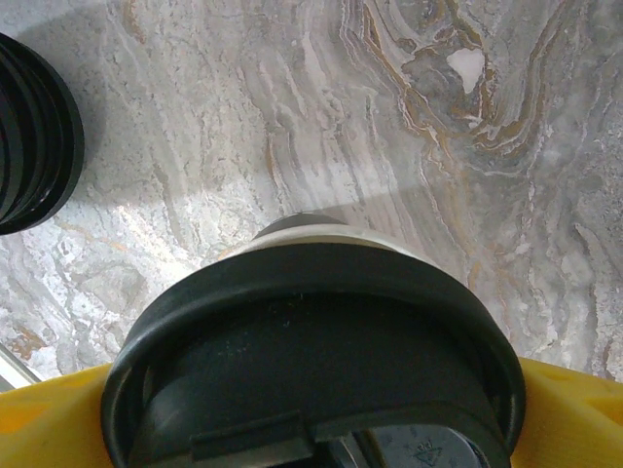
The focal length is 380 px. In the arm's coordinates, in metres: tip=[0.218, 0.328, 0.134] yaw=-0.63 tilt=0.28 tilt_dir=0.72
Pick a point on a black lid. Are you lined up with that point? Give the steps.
Black lid: pixel (311, 351)
Going straight down, the gripper lands at: (301, 263)
Gap right in the image ≈ -0.003 m
Gap up in the image ≈ 0.021 m (measured in the arm's xy plane; from this camera angle, the point appears below the landing spot)
Image right, in the arm's axes = (cos(yaw), sin(yaw)) = (cos(-0.63), sin(-0.63)) = (0.808, -0.589)
Image up, in the arm's axes = (-sin(yaw), cos(yaw)) = (0.589, 0.808)
Move = gap right · image right + gap up · image up = -0.003 · (0.808, -0.589) + 0.021 · (0.589, 0.808) = (0.010, 0.019) m
New position = tip + move = (0.218, 0.328) + (0.010, 0.019) = (0.228, 0.347) m
Distance to move = √(0.010² + 0.019²) = 0.021 m
Lined up (within 0.02 m)? 0.021 ≥ 0.02, so no
